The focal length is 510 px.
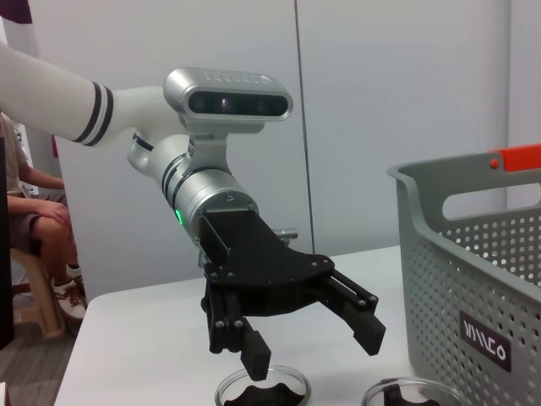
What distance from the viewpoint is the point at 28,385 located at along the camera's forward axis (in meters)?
1.876

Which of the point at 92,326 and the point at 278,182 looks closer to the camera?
the point at 92,326

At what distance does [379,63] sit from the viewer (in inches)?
31.96

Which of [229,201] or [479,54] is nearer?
[229,201]

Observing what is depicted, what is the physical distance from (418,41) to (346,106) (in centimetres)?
15.2

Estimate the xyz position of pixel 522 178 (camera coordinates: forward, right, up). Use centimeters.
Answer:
(51.2, 24.4, 2.8)

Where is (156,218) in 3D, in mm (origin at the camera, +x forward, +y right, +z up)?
(824, -191, -20)

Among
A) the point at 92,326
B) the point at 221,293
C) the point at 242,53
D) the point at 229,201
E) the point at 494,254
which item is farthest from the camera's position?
the point at 242,53

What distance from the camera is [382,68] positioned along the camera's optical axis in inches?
32.04

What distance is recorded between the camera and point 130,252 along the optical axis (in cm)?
83.4

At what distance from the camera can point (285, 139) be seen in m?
0.816

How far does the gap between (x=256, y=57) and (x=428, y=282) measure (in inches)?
19.46

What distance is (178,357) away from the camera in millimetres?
549

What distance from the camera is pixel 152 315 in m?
0.656

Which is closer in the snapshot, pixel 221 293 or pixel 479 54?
pixel 221 293

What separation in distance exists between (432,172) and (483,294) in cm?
18.1

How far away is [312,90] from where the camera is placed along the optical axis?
0.805 meters

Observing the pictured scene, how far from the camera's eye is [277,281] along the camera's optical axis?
33.2 centimetres

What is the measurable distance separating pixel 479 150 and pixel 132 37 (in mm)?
584

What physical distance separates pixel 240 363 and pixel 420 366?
7.01 inches

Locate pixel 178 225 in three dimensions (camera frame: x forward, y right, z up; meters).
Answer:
(0.828, -0.157, -0.031)

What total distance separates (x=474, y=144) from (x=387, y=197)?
16.9 cm

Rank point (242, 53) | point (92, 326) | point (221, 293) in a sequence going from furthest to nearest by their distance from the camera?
1. point (242, 53)
2. point (92, 326)
3. point (221, 293)
